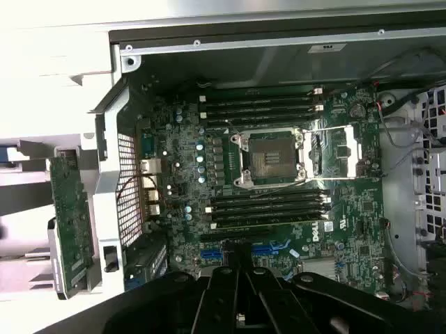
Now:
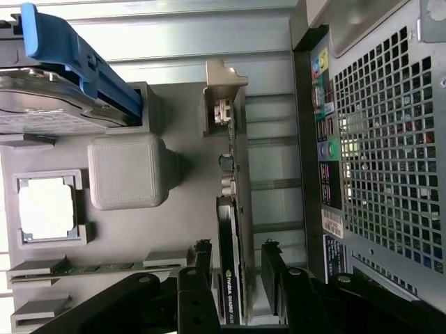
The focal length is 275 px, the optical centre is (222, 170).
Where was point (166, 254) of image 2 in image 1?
[45, 249]
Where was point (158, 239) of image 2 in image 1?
[43, 239]
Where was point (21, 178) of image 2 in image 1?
out of view
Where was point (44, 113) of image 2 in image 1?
out of view
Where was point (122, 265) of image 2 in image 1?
[16, 256]
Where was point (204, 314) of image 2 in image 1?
on the gripper
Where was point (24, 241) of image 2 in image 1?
out of view
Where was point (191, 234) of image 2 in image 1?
hidden
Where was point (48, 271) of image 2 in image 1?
out of view
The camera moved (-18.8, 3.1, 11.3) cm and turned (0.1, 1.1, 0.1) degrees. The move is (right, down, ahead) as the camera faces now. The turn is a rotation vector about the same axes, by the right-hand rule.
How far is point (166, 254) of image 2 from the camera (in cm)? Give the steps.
Match in image 1: (45, 249)
Lens distortion: small
Without the rotation = (45, 249) rotated by (-0.1, -1.1, -0.1) degrees = (37, 251)
Parallax in x = 37 - 166 = -129 px
Pixels from centre = 37 - 222 = -185 px
Depth = (focal length · move right - pixels from centre · move ahead) / parallax = (275 · (-18.8) - (-185) · 11.3) / (-129) = (-5170 - (-2090.5)) / (-129) = -3079.5 / (-129) = 23.9 cm
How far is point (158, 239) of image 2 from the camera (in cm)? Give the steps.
Match in image 1: (43, 239)
Lens distortion: small
Without the rotation = (43, 239) rotated by (-0.1, -1.1, -0.1) degrees = (35, 241)
Parallax in x = 35 - 158 = -123 px
Pixels from centre = 35 - 222 = -187 px
Depth = (focal length · move right - pixels from centre · move ahead) / parallax = (275 · (-18.8) - (-187) · 11.3) / (-123) = (-5170 - (-2113.1)) / (-123) = -3056.9 / (-123) = 24.9 cm
